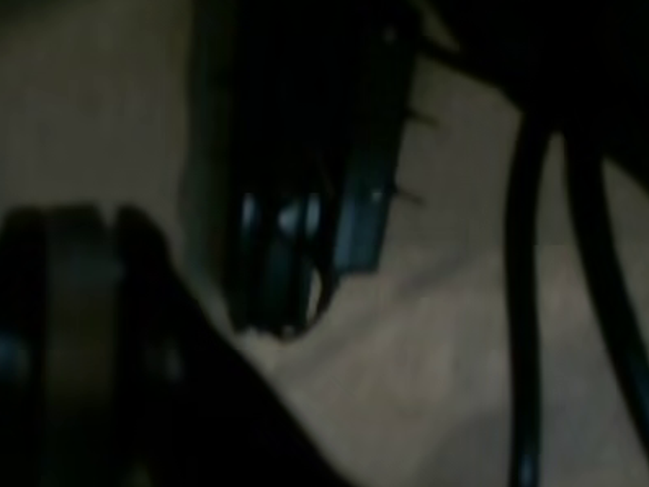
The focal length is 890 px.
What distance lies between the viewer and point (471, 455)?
34.52 inches

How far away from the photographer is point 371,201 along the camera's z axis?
0.672 m

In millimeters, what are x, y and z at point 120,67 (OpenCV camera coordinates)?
(-143, -125, 627)

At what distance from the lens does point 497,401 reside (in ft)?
2.799

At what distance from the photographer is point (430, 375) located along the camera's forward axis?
82.3cm

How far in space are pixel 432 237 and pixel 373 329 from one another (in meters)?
0.091

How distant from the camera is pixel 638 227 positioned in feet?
2.732

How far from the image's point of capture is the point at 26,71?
0.611m

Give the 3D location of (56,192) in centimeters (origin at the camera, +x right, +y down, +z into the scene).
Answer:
(-20.0, -4.1, 65.7)

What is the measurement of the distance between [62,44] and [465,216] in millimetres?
339

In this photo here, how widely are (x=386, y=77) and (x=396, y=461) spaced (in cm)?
39.0

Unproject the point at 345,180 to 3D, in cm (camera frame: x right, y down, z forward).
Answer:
(1.1, -4.3, 65.8)

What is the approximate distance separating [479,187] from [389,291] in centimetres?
10.6

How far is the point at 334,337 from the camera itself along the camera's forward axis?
2.563 feet

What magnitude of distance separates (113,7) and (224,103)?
106 mm

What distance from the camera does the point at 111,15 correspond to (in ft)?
2.000

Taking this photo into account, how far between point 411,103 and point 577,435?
0.378 meters

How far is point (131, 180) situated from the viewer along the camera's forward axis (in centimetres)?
66.8
